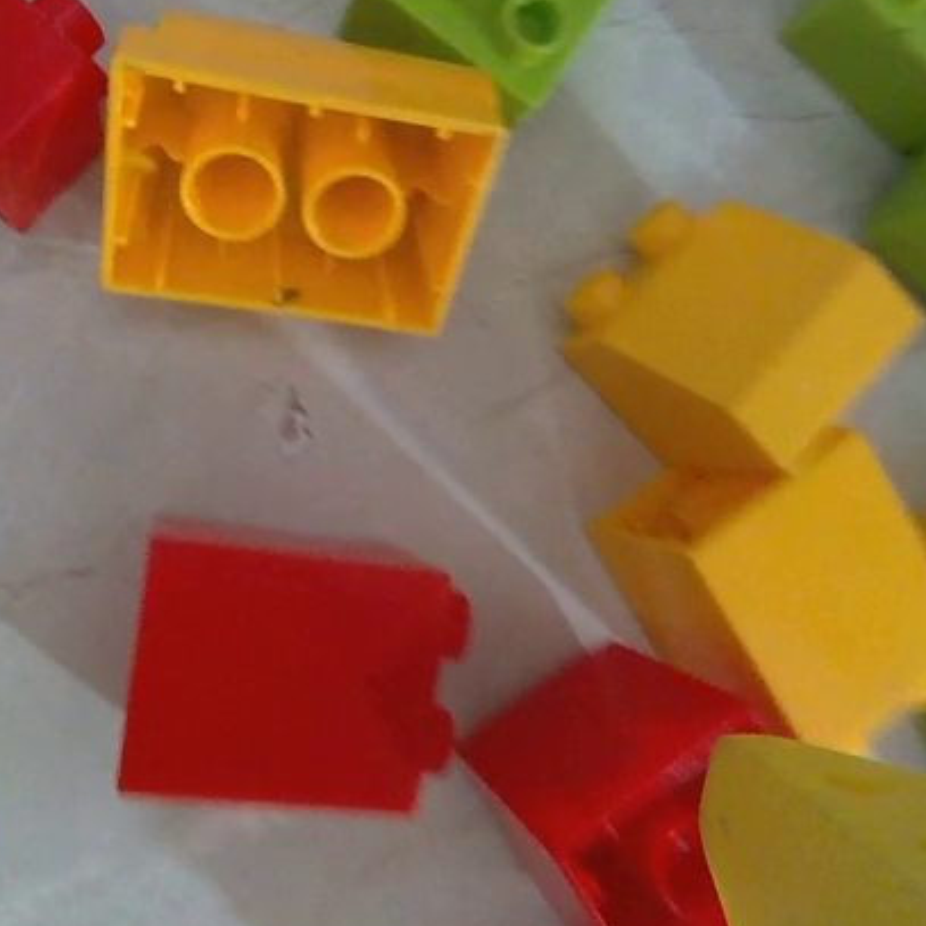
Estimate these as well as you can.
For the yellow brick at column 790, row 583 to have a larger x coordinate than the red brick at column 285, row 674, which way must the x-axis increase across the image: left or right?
right
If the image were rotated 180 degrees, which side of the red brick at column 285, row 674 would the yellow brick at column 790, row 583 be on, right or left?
left
